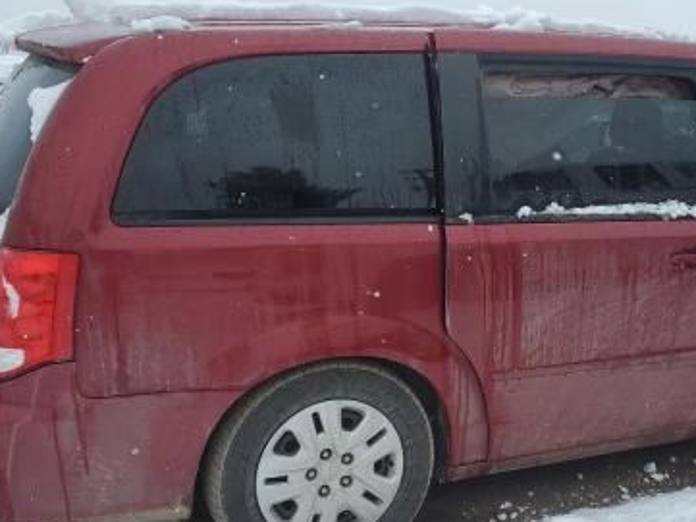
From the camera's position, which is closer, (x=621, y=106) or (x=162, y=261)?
(x=162, y=261)

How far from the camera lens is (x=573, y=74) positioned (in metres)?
3.14

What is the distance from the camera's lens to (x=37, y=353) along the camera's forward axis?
2598 mm

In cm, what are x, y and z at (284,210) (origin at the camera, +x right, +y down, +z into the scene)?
(-19, -15, 277)

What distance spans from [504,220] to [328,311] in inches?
26.5

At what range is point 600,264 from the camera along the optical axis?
3083 millimetres

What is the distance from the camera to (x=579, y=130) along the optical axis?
3122 mm

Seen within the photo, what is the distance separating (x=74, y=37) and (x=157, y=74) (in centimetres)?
42

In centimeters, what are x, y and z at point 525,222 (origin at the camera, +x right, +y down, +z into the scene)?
(60, -13, 300)

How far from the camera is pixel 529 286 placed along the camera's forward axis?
2.99 meters

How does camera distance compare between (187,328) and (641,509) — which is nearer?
(187,328)

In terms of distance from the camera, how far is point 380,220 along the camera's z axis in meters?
2.85

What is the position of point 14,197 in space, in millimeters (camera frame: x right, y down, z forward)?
(-939, -177, 2685)

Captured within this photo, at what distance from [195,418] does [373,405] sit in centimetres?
56

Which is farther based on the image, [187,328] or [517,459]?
[517,459]

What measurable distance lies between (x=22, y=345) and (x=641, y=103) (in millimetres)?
2219

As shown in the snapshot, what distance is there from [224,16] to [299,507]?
5.37 ft

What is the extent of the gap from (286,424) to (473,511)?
97 cm

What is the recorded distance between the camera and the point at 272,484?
9.43 ft

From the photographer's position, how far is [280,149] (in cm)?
279

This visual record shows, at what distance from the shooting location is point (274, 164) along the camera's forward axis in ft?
9.11
